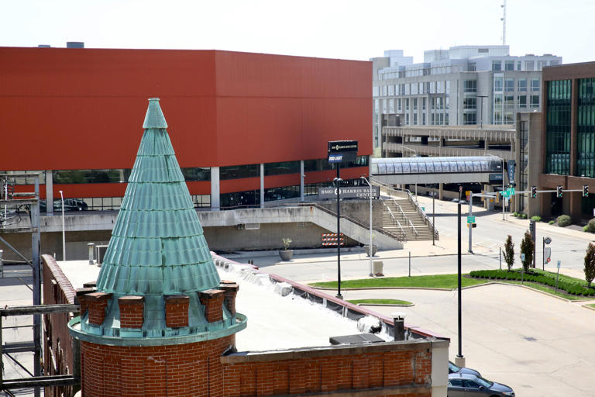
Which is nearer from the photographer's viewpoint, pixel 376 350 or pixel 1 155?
pixel 376 350

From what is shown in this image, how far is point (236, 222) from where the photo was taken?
7125 cm

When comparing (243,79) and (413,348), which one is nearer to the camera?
(413,348)

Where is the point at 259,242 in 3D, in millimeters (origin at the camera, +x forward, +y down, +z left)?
(74188, 4129, 3617)

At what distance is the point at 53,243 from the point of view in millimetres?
66750

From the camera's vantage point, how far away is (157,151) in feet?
54.0

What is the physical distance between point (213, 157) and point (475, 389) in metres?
41.9

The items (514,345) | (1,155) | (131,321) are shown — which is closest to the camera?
(131,321)

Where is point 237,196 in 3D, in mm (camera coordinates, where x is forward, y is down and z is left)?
(74000, -182, 5649)

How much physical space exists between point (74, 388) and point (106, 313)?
6492 mm

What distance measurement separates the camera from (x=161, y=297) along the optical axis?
1574cm

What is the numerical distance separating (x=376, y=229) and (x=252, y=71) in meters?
19.2

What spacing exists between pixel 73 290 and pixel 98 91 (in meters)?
41.6

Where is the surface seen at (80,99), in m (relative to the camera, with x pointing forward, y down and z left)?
(66.81, -8.39, 18.46)

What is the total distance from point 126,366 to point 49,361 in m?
22.1

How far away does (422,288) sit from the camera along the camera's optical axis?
56.8 meters

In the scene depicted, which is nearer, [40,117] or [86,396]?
[86,396]

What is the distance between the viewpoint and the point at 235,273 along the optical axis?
109ft

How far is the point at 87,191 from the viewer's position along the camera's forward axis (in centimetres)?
6800

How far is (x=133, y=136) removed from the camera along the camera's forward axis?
6819cm

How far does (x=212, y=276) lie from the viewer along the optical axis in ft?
54.3

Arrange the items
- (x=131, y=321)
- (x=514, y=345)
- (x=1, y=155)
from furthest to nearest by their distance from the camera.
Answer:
(x=1, y=155), (x=514, y=345), (x=131, y=321)

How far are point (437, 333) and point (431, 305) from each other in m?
7.55
